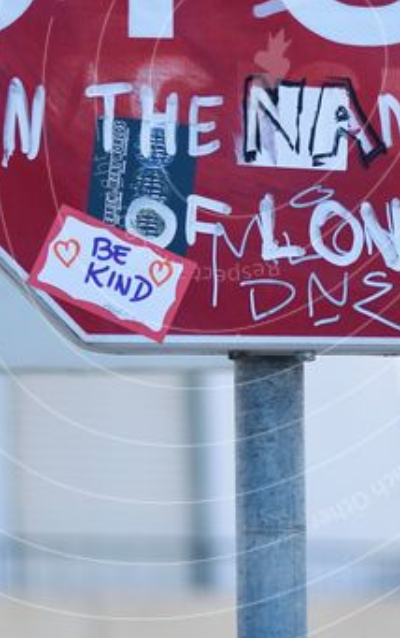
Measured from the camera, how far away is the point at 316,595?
18432mm

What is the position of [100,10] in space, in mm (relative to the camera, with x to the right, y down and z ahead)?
(-86, -263, 1834)

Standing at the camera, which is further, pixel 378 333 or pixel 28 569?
pixel 28 569

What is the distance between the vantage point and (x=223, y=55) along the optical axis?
72.7 inches

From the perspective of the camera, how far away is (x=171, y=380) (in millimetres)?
14728

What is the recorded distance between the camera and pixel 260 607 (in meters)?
1.81

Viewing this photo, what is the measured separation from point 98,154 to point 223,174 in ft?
0.35

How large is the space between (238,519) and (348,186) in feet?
0.97

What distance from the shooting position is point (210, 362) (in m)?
2.73

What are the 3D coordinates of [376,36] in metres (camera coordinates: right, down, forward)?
(0.15, -0.24, 1.85)

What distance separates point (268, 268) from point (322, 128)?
0.13 meters

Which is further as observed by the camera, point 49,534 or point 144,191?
point 49,534

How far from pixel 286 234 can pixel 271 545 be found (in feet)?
0.85

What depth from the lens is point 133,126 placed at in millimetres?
1819

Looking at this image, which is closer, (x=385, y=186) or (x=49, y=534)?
(x=385, y=186)

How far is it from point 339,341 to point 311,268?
0.07 m

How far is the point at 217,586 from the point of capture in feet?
64.1

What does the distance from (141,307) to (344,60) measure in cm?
28

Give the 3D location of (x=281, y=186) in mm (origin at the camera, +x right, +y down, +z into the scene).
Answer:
(69, -112, 1824)

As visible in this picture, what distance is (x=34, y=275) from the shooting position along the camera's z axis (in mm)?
1769

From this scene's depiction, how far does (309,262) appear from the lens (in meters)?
1.81
